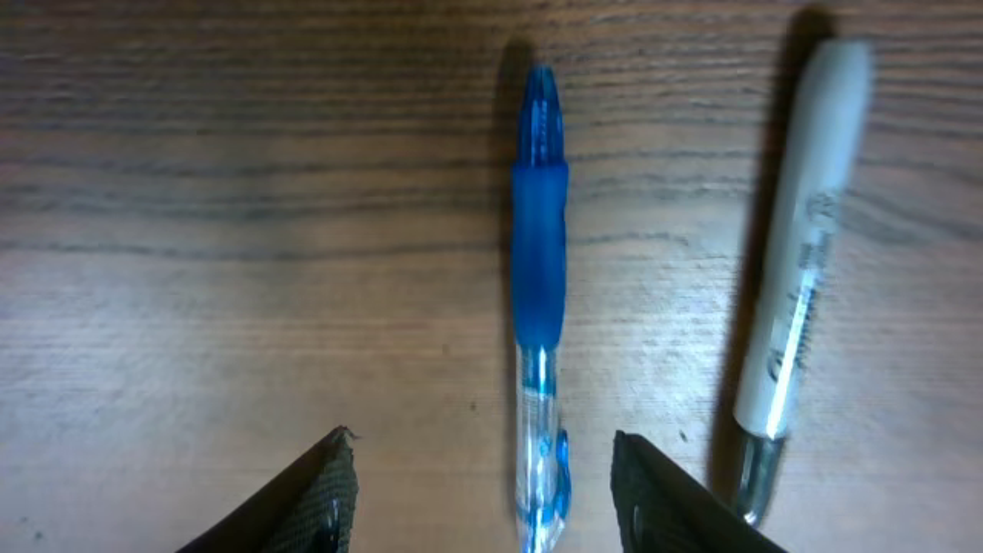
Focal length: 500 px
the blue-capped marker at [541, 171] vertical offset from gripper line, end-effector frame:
Up by 49 millimetres.
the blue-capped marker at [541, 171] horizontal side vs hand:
Right.
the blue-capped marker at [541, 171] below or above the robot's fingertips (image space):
Above.
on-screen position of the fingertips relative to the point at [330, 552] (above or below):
Above.
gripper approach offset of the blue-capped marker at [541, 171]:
24 millimetres.
